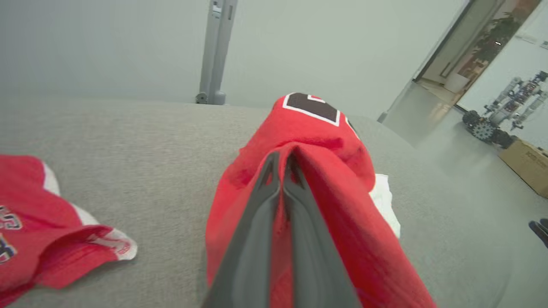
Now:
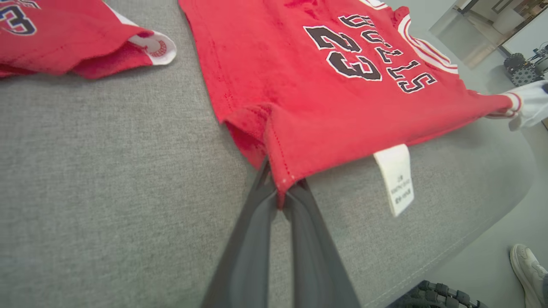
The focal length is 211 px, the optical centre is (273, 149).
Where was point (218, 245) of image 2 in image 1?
out of view
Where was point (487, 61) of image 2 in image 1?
[446, 119]
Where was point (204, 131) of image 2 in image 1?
out of view
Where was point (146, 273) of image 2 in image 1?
out of view
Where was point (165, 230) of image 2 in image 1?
out of view
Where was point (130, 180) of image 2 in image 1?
out of view
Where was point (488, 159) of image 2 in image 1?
[453, 266]
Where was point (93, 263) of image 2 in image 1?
out of view
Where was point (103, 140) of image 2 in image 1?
out of view
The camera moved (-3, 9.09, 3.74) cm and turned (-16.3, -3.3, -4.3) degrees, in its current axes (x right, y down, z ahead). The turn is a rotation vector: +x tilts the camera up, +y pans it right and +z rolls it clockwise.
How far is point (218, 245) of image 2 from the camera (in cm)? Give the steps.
Same point in image 1: out of view, so can't triangulate
Depth ≈ 12.2 cm
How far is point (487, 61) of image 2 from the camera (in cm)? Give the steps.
Same point in image 1: (446, 119)
Lens distortion: too large to triangulate
Depth ≈ 213.5 cm
